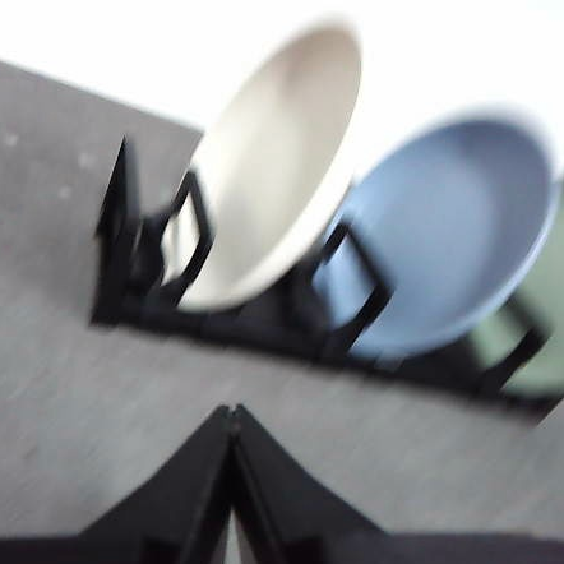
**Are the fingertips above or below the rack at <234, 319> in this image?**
below

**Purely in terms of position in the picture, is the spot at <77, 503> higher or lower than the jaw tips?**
lower

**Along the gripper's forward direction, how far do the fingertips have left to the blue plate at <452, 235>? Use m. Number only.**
0.33

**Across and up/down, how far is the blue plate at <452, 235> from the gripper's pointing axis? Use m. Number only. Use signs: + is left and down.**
[-0.17, 0.03]

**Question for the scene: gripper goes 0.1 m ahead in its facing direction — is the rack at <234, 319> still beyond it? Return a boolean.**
true

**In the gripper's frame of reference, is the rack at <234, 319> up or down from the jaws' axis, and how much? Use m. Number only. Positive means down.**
0.07

